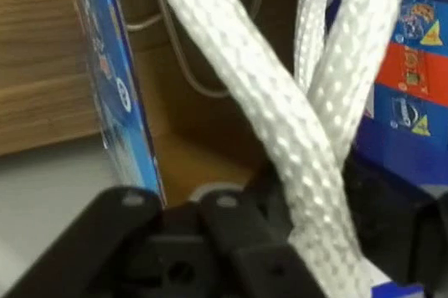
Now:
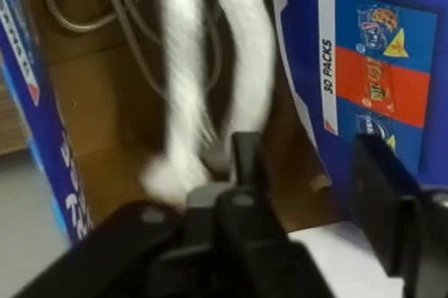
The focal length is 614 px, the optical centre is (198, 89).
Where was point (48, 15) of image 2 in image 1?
hidden
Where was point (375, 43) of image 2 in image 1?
[413, 33]
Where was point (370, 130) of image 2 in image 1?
[404, 112]
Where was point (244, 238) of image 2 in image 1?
on the gripper
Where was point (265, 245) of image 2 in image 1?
on the gripper
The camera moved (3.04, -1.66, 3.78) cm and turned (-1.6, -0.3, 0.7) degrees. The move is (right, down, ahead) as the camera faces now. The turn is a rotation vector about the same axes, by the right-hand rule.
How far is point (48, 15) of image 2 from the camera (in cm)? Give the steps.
In image 1: hidden, so can't triangulate
Depth ≈ 41.0 cm
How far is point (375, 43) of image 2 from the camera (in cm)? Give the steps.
In image 1: (413, 33)
Lens distortion: small
With the camera's turn undone = (413, 33) rotated by (1.6, 0.3, -0.7) degrees = (416, 13)
Disparity in x = 416 - 375 = 41 px
Pixels from centre = 416 - 198 = 218 px
Depth = (focal length × move right - pixels from centre × move ahead) / disparity = (614 × 3.04 - 218 × 3.78) / 41 = (1866.56 - 824.04) / 41 = 1042.52 / 41 = 25.4 cm
